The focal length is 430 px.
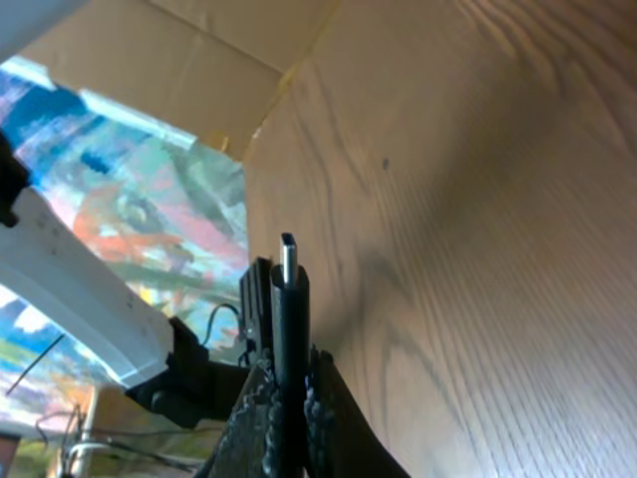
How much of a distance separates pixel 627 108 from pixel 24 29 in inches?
13.73

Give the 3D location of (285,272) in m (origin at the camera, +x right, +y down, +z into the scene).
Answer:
(-0.006, 0.006, 0.083)

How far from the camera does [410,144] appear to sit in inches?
17.57

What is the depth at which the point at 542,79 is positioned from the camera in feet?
1.114

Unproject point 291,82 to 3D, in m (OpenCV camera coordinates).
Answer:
(-0.052, -0.293, 0.805)

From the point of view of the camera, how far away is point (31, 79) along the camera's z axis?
749mm

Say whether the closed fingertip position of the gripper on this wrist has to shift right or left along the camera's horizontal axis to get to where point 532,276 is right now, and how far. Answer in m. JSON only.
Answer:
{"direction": "right", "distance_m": 0.148}

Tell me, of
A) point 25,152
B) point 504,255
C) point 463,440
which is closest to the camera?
point 463,440

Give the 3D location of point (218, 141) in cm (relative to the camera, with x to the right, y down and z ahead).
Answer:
(-21.3, -20.7, 89.8)

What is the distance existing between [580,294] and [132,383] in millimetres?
347

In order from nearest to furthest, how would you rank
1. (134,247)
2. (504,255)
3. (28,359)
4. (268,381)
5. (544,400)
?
1. (268,381)
2. (544,400)
3. (504,255)
4. (134,247)
5. (28,359)

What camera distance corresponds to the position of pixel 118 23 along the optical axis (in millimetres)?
714

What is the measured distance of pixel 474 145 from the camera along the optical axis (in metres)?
0.375

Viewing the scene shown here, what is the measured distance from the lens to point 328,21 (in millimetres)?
751

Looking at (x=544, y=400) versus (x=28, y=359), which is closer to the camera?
(x=544, y=400)

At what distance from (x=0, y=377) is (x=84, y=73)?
3.692 feet

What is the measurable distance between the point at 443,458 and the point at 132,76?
78.9cm

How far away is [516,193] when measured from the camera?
0.326 metres

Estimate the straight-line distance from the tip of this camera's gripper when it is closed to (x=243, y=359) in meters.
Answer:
0.449

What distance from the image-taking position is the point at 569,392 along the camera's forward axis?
25.4 centimetres

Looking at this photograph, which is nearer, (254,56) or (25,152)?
(254,56)

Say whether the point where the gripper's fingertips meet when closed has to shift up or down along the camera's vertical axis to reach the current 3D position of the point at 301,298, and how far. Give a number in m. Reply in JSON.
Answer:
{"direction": "up", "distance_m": 0.023}

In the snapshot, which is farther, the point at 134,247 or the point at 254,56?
the point at 134,247

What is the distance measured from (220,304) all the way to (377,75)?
0.889m

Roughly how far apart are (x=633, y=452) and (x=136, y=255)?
1.071 meters

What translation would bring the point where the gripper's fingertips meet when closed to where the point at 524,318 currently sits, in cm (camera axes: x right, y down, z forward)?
(14.1, 1.7, 19.5)

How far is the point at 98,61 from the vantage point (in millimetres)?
749
